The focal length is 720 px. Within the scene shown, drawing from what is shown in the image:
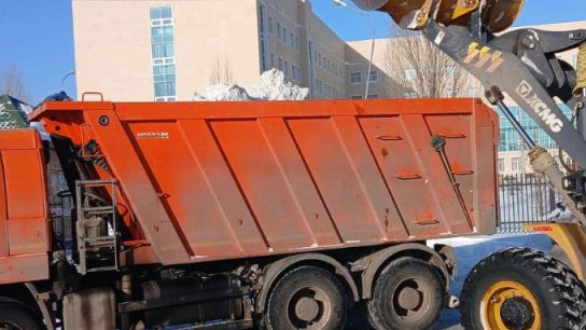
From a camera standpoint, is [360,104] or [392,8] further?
[360,104]

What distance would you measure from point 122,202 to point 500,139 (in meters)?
5.08

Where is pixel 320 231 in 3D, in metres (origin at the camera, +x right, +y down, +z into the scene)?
(0.34, 0.80, 8.74)

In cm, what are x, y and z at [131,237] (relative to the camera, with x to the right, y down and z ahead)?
(-179, 81, 815)

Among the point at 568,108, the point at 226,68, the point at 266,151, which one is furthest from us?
the point at 226,68

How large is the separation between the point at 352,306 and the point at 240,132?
262 cm

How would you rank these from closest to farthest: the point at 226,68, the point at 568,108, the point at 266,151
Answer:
the point at 568,108
the point at 266,151
the point at 226,68

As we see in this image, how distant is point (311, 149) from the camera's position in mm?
8779

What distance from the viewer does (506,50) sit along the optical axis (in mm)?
7336

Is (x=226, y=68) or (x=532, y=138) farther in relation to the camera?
(x=226, y=68)

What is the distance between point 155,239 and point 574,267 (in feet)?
14.4

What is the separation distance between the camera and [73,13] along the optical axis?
1829 inches

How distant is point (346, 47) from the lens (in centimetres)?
7144

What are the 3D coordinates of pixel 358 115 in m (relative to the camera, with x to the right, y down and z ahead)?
(0.81, -0.61, 8.94)

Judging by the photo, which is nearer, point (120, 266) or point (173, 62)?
point (120, 266)

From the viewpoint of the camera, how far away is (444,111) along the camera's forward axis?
368 inches

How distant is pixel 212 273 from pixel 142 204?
1214mm

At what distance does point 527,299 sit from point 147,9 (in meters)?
42.6

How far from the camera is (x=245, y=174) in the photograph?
8.49 meters

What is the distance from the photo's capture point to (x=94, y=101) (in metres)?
8.11

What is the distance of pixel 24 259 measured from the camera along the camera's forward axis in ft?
24.7

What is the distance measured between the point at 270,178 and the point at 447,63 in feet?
80.3

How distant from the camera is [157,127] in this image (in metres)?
8.24
